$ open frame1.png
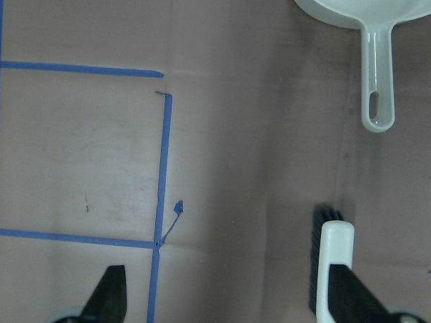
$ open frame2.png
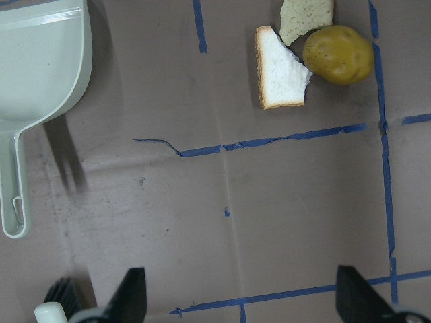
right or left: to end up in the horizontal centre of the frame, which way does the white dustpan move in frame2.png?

Right

